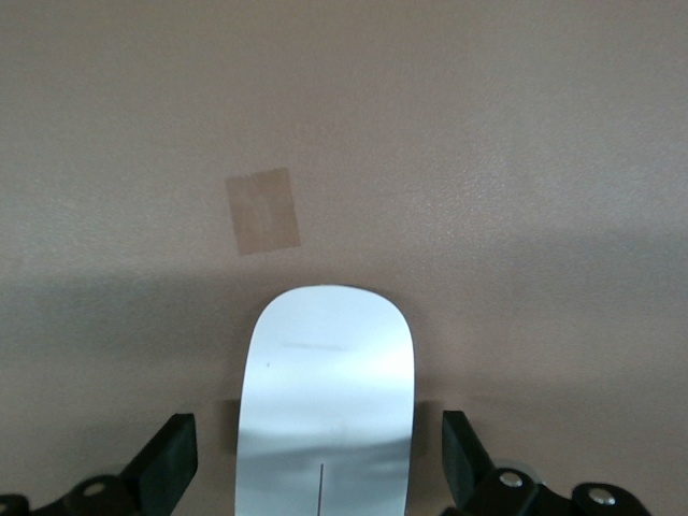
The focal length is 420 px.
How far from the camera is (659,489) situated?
0.157 meters

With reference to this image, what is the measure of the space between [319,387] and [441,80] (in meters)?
0.121

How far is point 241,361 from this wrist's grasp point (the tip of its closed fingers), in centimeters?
3.9

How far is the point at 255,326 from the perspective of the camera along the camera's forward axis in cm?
15.8

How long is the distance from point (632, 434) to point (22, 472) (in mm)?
233

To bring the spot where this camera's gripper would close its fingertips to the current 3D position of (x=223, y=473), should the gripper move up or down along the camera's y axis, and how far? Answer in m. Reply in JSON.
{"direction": "down", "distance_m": 0.018}

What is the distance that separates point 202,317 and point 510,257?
11.8 centimetres

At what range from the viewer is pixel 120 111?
15.7cm

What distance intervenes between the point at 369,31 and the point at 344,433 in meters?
0.145

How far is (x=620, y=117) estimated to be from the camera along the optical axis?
0.156 m

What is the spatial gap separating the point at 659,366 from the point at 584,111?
0.331 feet

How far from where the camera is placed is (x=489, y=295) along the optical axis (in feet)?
0.515

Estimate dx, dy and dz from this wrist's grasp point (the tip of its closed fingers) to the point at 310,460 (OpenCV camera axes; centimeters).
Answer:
(-0.2, 0.3, -2.8)

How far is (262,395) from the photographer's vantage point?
140 millimetres

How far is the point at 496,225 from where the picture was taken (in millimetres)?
157

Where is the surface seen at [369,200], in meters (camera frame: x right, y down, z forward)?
(0.008, -0.023, 0.157)

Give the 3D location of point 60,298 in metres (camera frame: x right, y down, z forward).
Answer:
(-0.109, 0.014, 0.157)

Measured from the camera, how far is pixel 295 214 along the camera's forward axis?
15.7 cm

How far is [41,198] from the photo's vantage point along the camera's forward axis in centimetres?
15.7

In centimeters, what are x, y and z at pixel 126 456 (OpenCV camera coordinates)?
(-8.5, 7.4, 15.8)

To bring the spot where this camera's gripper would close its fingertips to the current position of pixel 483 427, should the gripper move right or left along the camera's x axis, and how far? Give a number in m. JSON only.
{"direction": "right", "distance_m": 0.062}
